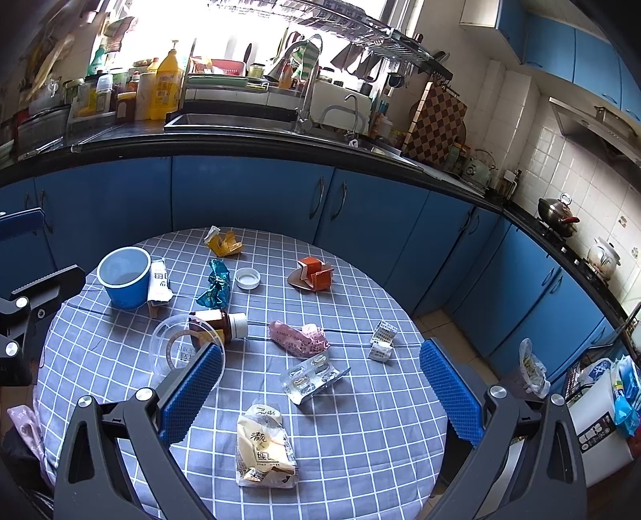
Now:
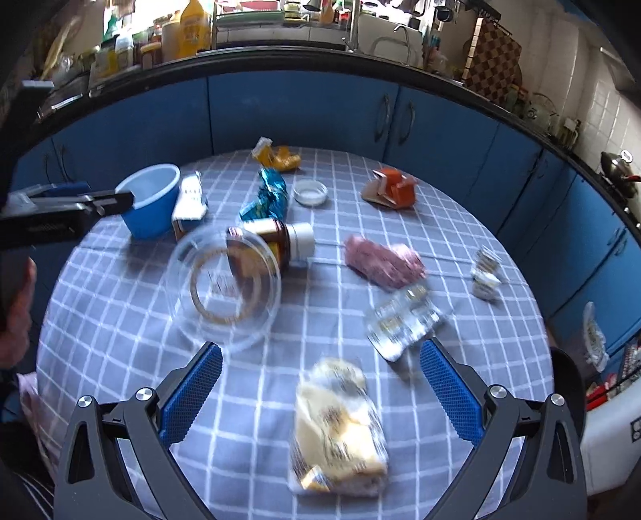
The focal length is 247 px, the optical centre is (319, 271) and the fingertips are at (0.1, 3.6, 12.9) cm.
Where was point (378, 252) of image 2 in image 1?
[292, 333]
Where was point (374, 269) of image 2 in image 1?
[289, 344]
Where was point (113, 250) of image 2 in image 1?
[98, 313]
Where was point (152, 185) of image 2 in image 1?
[129, 264]
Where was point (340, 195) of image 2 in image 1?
[271, 279]
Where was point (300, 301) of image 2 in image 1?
[238, 366]
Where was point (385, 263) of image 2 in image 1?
[297, 341]
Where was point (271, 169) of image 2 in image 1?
[218, 260]
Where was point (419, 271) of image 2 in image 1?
[322, 346]
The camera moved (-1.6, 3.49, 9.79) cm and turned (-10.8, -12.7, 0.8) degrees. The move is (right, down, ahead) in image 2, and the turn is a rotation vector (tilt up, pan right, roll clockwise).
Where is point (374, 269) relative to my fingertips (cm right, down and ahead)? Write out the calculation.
Match in image 1: (289, 344)
Lens distortion: too large to triangulate
Estimated depth ≈ 20.7 cm
Right of the camera = (x − centre x) × depth ÷ focal length = (374 − 319) × 20.7 ÷ 247 = 4.6 cm
Down from the camera = (y − centre y) × depth ÷ focal length = (269 − 271) × 20.7 ÷ 247 = -0.2 cm
From the fingertips = (right, down, depth) − fingertips = (4.6, -0.2, 20.7) − (0.1, 3.6, 12.9) = (4.5, -3.8, 7.8) cm
Between the fingers? no
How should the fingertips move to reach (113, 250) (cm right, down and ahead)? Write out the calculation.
Match in image 1: (98, 313)
Lens distortion: too large to triangulate
Estimated depth ≈ 20.5 cm
Right of the camera ≈ -23.1 cm
Down from the camera ≈ -2.5 cm
From the fingertips = (right, down, depth) − fingertips = (-23.1, -2.5, 20.5) − (0.1, 3.6, 12.9) = (-23.2, -6.1, 7.6) cm
Between the fingers? no
